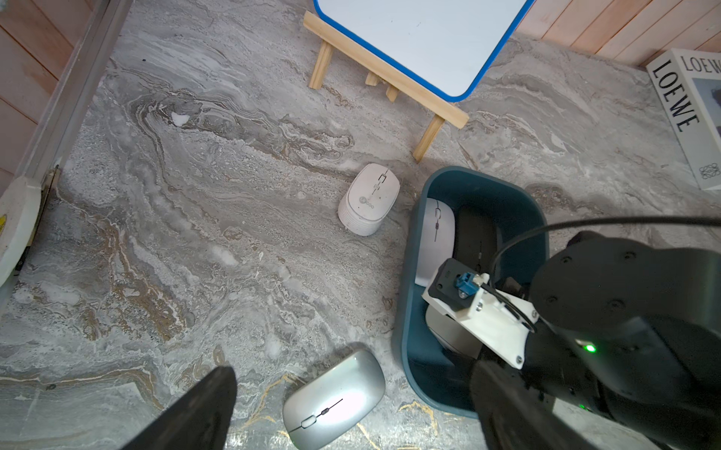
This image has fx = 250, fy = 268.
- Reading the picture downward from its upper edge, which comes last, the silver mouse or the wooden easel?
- The silver mouse.
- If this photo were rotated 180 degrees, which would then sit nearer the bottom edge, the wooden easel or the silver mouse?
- The wooden easel.
